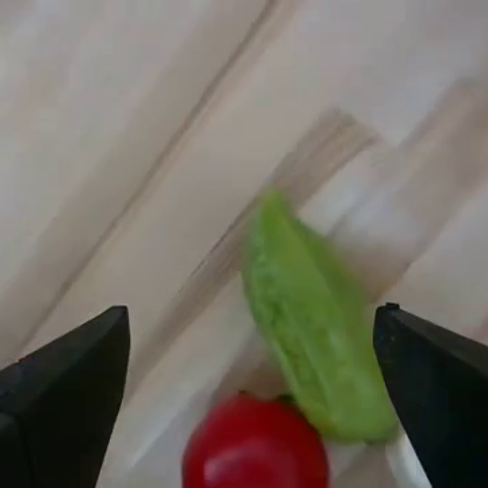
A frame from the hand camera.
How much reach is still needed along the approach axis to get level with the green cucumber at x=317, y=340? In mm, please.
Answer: 72 mm
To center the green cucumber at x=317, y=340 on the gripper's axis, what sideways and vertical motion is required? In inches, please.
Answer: Right by 1.4 in; down by 2.0 in
